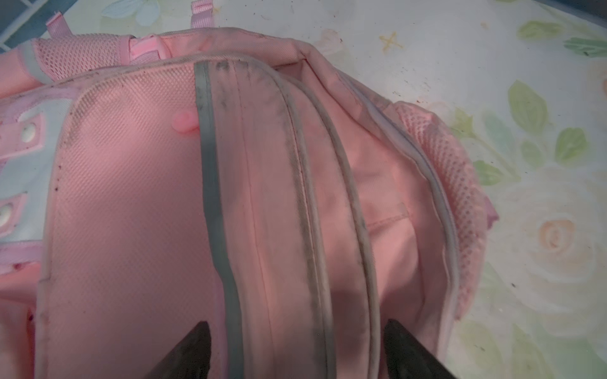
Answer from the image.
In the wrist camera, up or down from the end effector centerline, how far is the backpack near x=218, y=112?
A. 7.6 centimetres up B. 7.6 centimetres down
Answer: A
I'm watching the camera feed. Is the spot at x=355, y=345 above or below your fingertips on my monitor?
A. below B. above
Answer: A
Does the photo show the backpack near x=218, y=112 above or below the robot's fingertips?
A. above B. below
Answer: A
